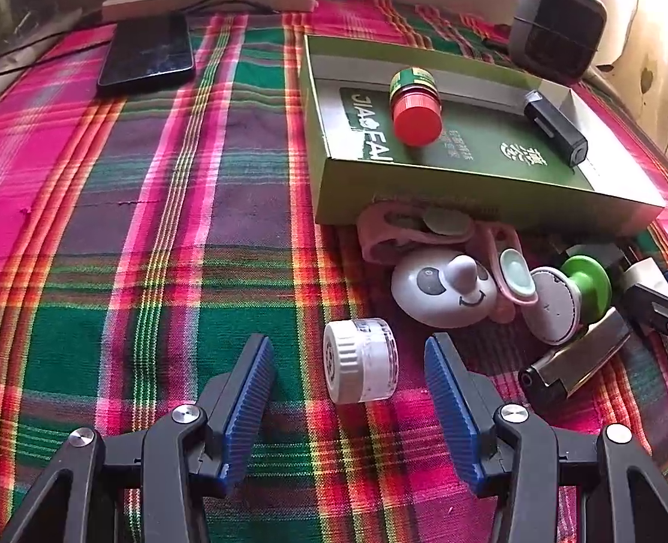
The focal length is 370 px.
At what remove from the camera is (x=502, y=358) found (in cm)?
13.9

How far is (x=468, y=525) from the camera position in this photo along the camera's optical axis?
10.0cm

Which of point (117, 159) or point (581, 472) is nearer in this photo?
point (581, 472)

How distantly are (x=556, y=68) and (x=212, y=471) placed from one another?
0.50 metres

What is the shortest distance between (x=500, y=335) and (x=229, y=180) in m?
0.14

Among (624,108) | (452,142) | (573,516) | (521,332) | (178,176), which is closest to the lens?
(573,516)

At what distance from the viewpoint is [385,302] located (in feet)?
0.48

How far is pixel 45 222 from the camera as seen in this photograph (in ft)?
0.47

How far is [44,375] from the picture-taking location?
0.11 meters

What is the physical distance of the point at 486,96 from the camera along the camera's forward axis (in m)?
0.26

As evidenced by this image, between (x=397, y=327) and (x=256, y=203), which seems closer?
(x=397, y=327)

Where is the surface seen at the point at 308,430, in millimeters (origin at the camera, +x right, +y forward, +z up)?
(-9, 115, -53)

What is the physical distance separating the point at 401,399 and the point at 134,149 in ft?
0.61

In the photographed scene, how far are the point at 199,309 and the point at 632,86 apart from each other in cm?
76.6

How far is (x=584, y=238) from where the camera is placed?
0.585ft

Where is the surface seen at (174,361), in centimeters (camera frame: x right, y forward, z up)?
(-5.6, 12.0, -3.2)

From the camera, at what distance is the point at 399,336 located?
5.48 inches

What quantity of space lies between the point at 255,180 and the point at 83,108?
0.15 meters

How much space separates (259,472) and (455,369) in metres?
0.07

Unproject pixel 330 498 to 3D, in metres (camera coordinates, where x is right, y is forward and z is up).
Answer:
(-0.002, 0.102, -0.073)

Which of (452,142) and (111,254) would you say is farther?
(452,142)

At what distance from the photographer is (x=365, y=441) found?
0.377 feet

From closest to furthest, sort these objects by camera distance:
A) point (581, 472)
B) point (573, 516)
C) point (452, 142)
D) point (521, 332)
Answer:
point (581, 472) → point (573, 516) → point (521, 332) → point (452, 142)
